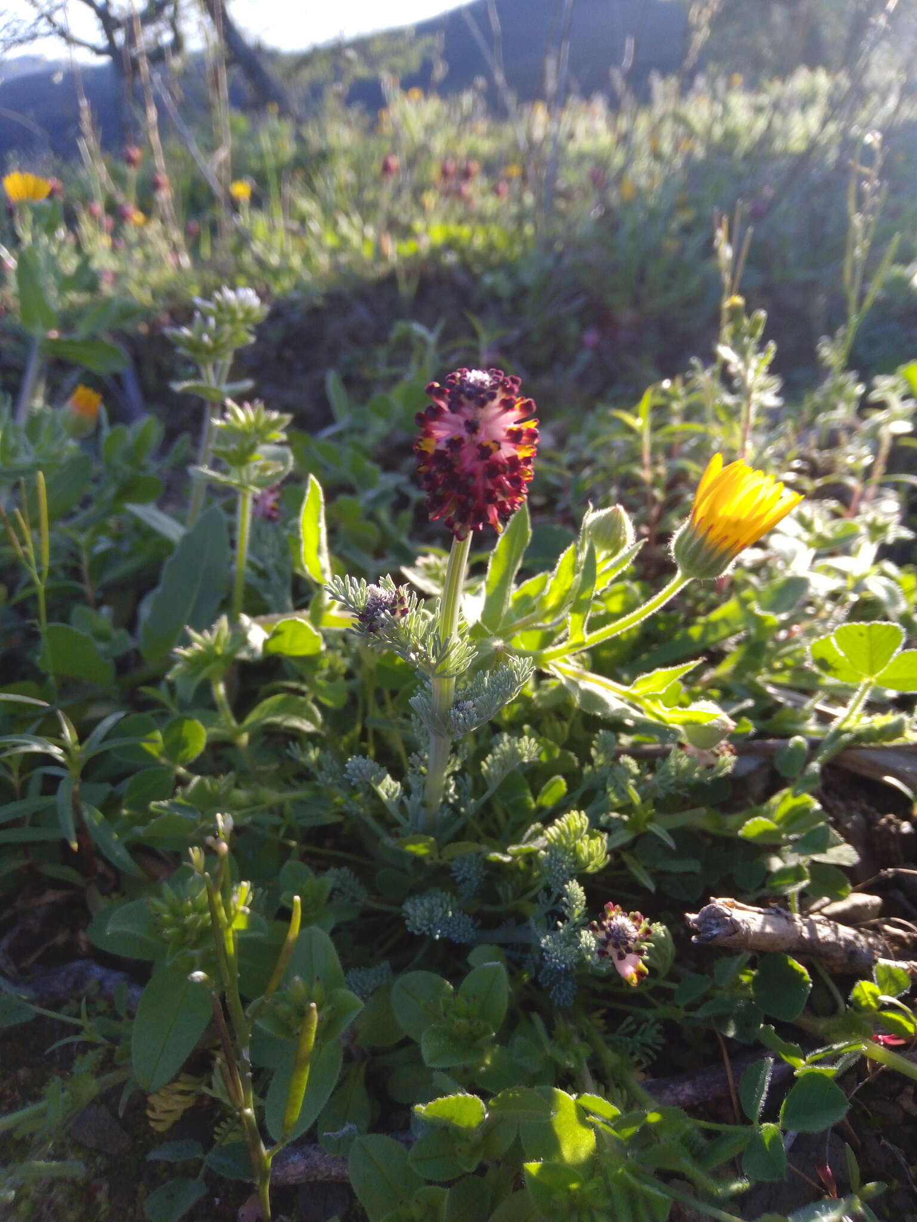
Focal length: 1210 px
<question>Quick one: depth of the green seed pod at (301, 1070)? Answer in inches. Round it. Spell it out.</question>
<answer>six inches</answer>
<question>Is the gap between the camera and the pink and dark flower spike at (476, 449) smaller than 10 inches? Yes or no?</question>
<answer>yes</answer>
<question>What is the depth value of the green leaf at (188, 586)? Answer in inches. Round it. Spell it out.</question>
<answer>ten inches</answer>
<question>If I'm looking through this camera, how far away is the leafy stem at (446, 679)? Answer in inches. Round it. Spell it out.</question>
<answer>seven inches</answer>
<question>Can you tell if the surface at (668, 777) is closer to the camera than the surface at (443, 405)? Yes or no?</question>
<answer>no</answer>
<question>what is distance between the leafy stem at (446, 679) and the green seed pod at (301, 1070)
Answer in inches. Round it. Spell it out.</question>
<answer>two inches</answer>
<question>Depth reading at the yellow daisy flower at (729, 517)? Answer in inches. Round it. Spell it out.</question>
<answer>eight inches</answer>
<question>What's the range from the camera to the surface at (507, 618)? Answer in inches. Round it. Spell it out.</question>
<answer>eight inches</answer>
